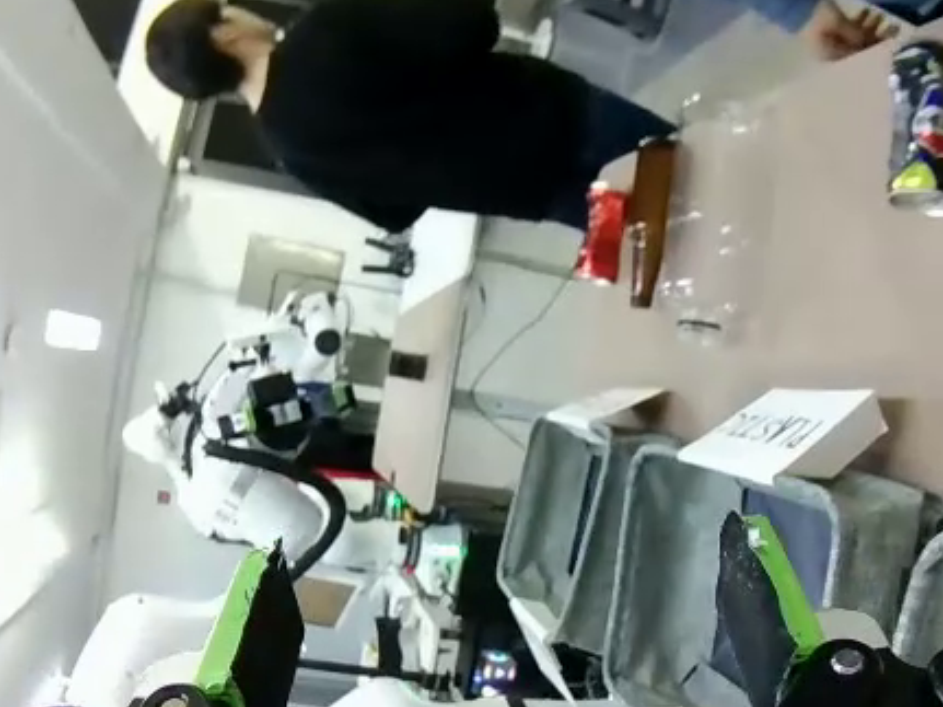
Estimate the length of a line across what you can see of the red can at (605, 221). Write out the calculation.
True size: about 12.5 cm
Edge pixels: (595, 281), (612, 188)
Apparent size = sqrt((612 - 595)^2 + (281 - 188)^2) = 95 px
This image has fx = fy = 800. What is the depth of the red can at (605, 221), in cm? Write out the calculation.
Depth = focal length * true size / apparent size = 800 * 12.5 / 95 = 105.3 cm
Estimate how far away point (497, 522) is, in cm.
208.3
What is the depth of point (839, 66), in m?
0.596
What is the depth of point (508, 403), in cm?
231.1
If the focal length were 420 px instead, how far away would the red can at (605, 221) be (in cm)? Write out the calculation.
Depth = focal length * true size / apparent size = 420 * 12.5 / 95 = 55.3 cm
